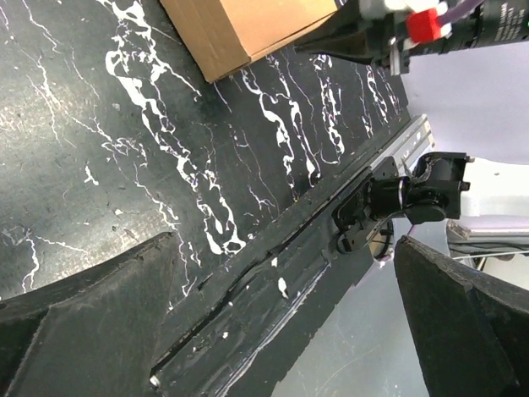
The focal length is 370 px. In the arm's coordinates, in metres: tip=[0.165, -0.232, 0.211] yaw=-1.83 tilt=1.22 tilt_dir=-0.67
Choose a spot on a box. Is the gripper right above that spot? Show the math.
Box: pixel (233, 24)
Spot straight below the gripper: (97, 248)
Offset right in the picture ≈ 0.072 m
Offset up in the picture ≈ 0.193 m
Picture right, in the arm's axes = (cos(yaw), sin(yaw)) = (cos(-1.83), sin(-1.83)) = (-0.256, -0.967)
Picture up, in the arm's axes = (-sin(yaw), cos(yaw)) = (0.967, -0.256)
Move = offset right × picture right + offset up × picture up = 0.072 × (-0.256, -0.967) + 0.193 × (0.967, -0.256) = (0.168, -0.119) m
Target = tip + move = (0.165, -0.232) + (0.168, -0.119) = (0.333, -0.351) m
Length of the move = √(0.168² + (-0.119)²) = 0.206 m
Lined up (within 0.02 m)? 0.206 ≥ 0.02, so no
